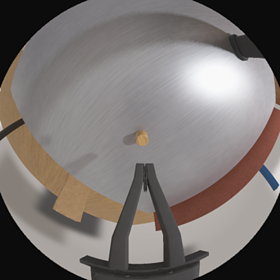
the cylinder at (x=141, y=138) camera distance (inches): 6.4
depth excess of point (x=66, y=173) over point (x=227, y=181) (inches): 41.1
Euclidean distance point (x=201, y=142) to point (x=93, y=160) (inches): 11.0
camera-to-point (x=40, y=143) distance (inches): 7.3
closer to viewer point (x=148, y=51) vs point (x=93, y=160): point (x=148, y=51)
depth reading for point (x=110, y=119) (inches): 6.6
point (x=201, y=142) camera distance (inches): 7.9
